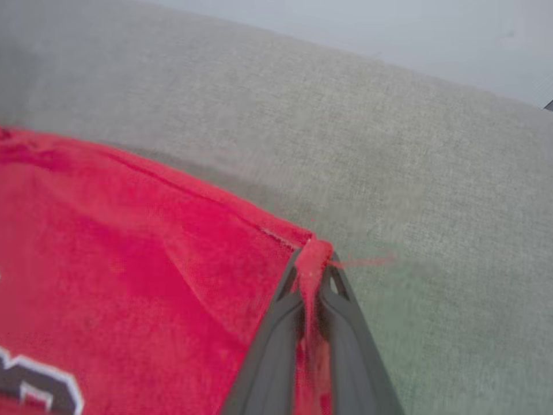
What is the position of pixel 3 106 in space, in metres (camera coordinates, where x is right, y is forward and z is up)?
(-0.199, 0.223, 0.074)

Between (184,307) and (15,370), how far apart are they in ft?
0.278

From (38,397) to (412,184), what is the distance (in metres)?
0.233

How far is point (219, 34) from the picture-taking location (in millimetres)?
246

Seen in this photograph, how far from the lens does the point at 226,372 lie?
0.140 metres

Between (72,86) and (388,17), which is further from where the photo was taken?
(388,17)

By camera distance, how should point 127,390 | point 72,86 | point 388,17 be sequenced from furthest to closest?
point 388,17, point 72,86, point 127,390

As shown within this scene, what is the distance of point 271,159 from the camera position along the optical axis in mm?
192

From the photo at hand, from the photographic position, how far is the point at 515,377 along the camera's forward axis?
0.138 m

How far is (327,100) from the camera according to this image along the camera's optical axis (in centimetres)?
21.2

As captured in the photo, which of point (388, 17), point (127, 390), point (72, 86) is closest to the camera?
point (127, 390)

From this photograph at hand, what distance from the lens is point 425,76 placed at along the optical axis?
22.1cm

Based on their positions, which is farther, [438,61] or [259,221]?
[438,61]

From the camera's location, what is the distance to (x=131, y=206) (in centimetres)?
17.6

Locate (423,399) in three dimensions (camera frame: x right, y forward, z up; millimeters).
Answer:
(76, 139, -100)

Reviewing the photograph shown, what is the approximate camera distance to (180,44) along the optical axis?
0.790 ft

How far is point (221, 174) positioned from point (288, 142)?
0.050 meters

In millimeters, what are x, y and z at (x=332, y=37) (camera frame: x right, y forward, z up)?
(76, 379, 231)

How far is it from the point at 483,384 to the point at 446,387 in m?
0.021

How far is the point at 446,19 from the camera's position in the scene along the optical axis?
0.986 ft

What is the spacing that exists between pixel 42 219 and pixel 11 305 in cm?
4.8

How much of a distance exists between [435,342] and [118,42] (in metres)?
0.316

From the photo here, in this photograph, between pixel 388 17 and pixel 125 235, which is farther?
pixel 388 17
